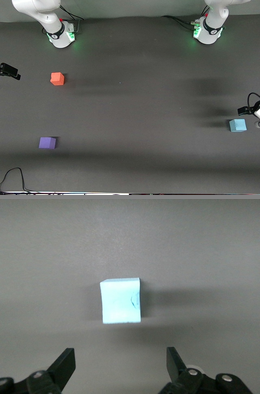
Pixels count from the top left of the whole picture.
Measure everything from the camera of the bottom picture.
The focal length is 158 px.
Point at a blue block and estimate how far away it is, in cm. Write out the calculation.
Pixel: (121, 300)
Endpoints: (101, 301), (140, 300)
Size in pixels = √((140 − 101)² + (301 − 300)²) = 39 px
Real size ≈ 5.6 cm
Distance from the camera = focal length × real size ÷ size in pixels = 158 × 5.6 ÷ 39 = 22.7 cm
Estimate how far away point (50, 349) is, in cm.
30.7
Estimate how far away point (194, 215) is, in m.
0.26
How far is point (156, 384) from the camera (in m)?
0.31
